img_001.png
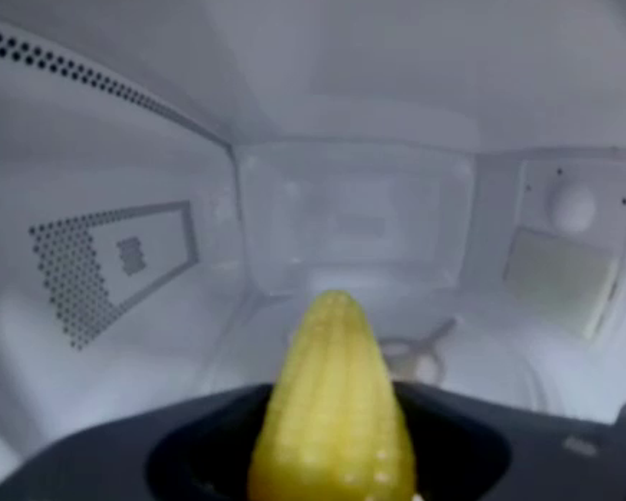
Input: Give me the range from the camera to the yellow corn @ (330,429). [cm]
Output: 5.9 centimetres
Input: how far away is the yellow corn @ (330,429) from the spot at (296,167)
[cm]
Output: 23.2 centimetres
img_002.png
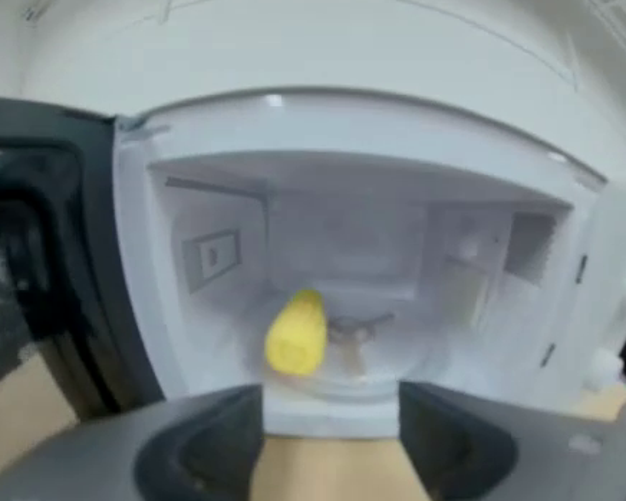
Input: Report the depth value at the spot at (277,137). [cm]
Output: 9.9 centimetres
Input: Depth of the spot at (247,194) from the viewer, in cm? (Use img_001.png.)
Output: 23.6 centimetres
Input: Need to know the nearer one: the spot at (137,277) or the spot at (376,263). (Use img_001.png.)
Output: The spot at (137,277)
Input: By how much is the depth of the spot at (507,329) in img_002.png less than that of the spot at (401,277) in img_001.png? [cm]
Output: 11.6 centimetres
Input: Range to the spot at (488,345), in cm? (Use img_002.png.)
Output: 16.6 centimetres
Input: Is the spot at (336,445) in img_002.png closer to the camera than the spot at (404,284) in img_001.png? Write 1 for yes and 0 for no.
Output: 1
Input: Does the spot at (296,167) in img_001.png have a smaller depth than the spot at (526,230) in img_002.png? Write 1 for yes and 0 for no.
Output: 0
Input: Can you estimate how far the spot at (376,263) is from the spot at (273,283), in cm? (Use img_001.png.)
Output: 12.9 centimetres
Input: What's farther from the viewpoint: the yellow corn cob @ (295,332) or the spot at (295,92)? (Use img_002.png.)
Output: The yellow corn cob @ (295,332)
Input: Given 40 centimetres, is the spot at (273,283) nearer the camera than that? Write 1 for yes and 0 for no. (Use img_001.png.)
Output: 1
